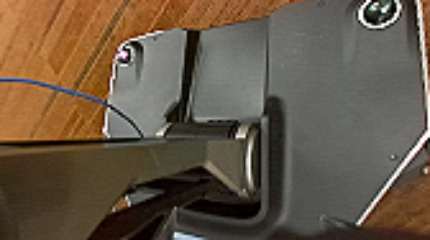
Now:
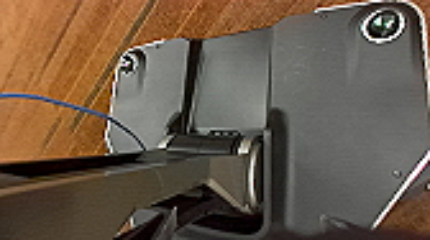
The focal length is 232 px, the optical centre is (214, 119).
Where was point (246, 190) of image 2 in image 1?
[244, 174]
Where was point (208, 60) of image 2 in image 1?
[206, 50]
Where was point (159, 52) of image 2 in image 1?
[157, 44]
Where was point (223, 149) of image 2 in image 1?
[221, 135]
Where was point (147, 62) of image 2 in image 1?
[144, 54]
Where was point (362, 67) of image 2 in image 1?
[358, 53]
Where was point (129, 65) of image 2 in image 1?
[126, 57]
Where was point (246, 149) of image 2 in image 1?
[244, 134]
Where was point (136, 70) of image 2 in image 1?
[134, 62]
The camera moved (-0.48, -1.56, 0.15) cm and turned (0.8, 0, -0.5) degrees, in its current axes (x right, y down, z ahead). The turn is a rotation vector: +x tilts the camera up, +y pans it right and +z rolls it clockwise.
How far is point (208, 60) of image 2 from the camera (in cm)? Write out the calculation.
Same point in image 1: (206, 50)
Lens distortion: small
Without the rotation = (206, 50) rotated by (-0.8, 0, 0.5) degrees = (207, 53)
Shift in y = 53 - 60 = -7 px, too small to triangulate
Estimated depth ≈ 55.3 cm
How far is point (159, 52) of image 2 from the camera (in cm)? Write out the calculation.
Same point in image 1: (157, 44)
Lens distortion: small
Without the rotation = (157, 44) rotated by (-0.8, 0, 0.5) degrees = (158, 47)
Shift in y = 47 - 52 = -5 px, too small to triangulate
Estimated depth ≈ 57.1 cm
